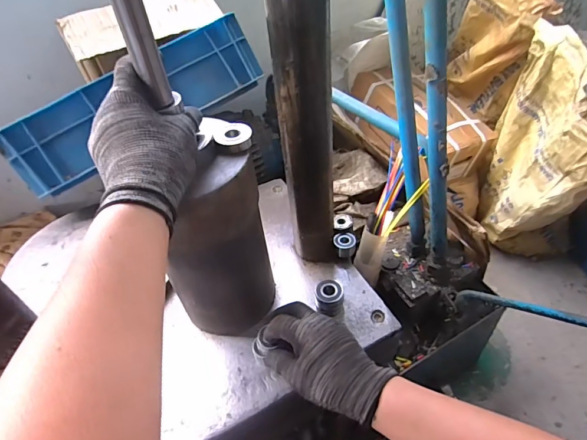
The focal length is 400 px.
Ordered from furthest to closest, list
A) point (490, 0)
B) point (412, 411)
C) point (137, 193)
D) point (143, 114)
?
1. point (490, 0)
2. point (412, 411)
3. point (143, 114)
4. point (137, 193)

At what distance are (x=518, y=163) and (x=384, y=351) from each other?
25.98 inches

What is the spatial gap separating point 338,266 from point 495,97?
0.815 meters

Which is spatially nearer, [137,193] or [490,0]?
[137,193]

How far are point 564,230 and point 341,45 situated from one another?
84.1 cm

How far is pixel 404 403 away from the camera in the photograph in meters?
0.388

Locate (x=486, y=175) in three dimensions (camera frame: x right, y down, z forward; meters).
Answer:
(0.563, -0.130, 1.126)

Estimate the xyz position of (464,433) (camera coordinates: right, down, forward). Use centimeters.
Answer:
(15.5, 19.4, 35.1)

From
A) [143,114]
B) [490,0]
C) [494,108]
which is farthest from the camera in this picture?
[494,108]

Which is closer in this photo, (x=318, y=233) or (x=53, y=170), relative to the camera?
(x=318, y=233)

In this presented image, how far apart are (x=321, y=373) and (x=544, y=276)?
983 mm

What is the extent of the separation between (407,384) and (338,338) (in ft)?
0.284

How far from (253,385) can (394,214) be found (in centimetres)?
34.9

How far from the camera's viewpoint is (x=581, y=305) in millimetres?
1051

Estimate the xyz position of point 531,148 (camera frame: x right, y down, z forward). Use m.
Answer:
(0.576, -0.172, 0.928)

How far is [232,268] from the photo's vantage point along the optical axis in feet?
1.457

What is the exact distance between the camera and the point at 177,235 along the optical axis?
1.337ft

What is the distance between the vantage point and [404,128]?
579 millimetres

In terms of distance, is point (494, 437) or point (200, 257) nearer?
point (494, 437)

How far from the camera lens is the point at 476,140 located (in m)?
1.023

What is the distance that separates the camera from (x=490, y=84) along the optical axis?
1.105 metres

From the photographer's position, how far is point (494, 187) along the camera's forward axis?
1075 millimetres

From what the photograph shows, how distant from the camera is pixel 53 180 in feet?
2.260
